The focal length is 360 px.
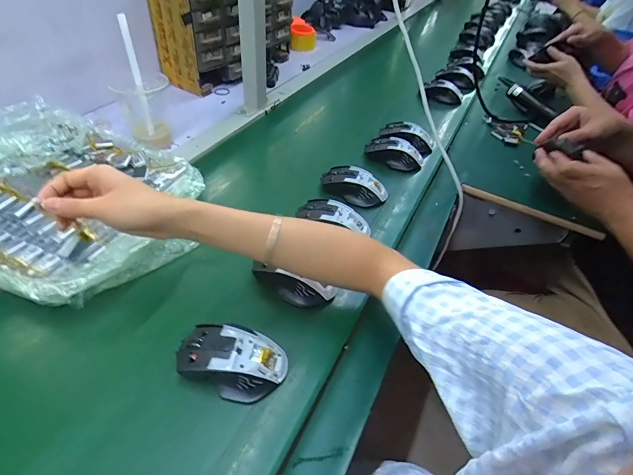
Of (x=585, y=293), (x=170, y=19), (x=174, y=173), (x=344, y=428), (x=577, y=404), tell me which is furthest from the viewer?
(x=170, y=19)

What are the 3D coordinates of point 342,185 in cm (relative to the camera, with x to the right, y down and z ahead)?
(4.5, -8.8, 61.5)

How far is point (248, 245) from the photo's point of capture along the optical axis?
1.242 ft

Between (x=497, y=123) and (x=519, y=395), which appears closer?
(x=519, y=395)

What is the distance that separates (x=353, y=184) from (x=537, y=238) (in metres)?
0.379

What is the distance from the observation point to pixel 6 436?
21.20 inches

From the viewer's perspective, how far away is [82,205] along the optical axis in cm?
33.0

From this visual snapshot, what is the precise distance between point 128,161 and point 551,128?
2.441 ft

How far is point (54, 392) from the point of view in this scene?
1.908 feet

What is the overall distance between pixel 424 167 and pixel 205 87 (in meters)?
0.562

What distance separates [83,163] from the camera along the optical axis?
0.557 metres

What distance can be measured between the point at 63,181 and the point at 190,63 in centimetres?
58.9

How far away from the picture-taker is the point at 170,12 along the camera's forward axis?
0.770m

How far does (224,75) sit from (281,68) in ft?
0.637

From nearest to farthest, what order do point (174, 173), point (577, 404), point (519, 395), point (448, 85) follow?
point (577, 404) → point (519, 395) → point (174, 173) → point (448, 85)

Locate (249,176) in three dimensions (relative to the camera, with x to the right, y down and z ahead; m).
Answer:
(-0.190, -0.172, 1.017)

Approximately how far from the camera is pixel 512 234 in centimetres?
71.1

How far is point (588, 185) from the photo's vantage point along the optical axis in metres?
0.578

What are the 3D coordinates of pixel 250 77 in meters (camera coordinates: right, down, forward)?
(-0.147, -0.354, 0.796)

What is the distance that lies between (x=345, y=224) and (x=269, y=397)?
0.868 ft

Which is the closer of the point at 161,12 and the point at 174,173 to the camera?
the point at 174,173

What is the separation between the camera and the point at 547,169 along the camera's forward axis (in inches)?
23.96

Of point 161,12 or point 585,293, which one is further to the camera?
point 161,12
